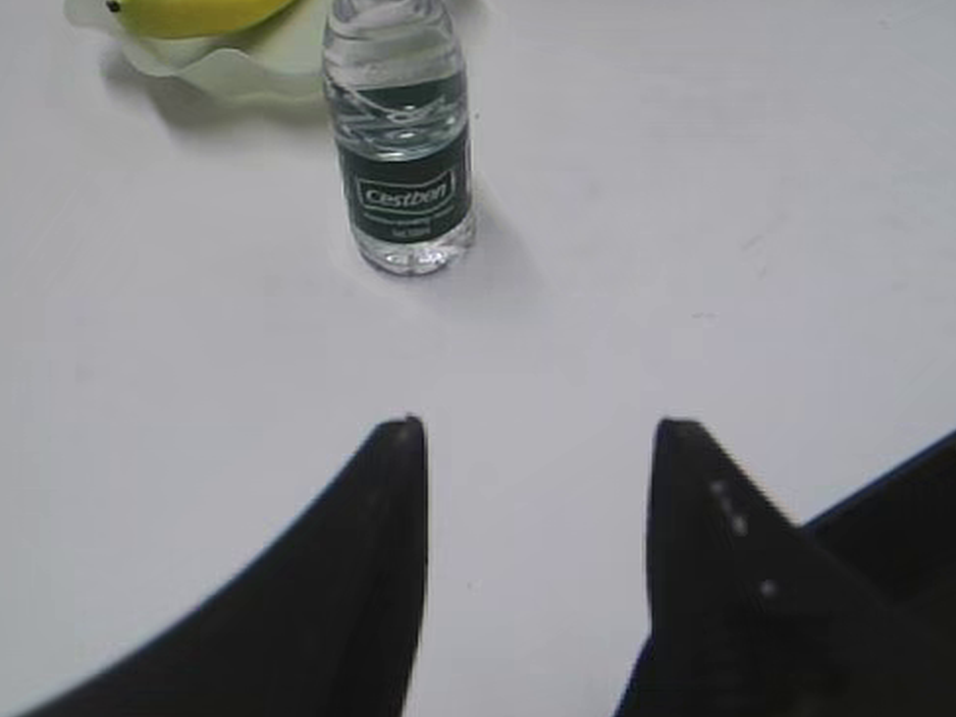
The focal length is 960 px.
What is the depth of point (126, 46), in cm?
47.9
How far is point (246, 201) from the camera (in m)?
0.481
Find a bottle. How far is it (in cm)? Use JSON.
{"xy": [393, 73], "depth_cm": 36.4}
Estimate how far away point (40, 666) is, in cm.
33.7
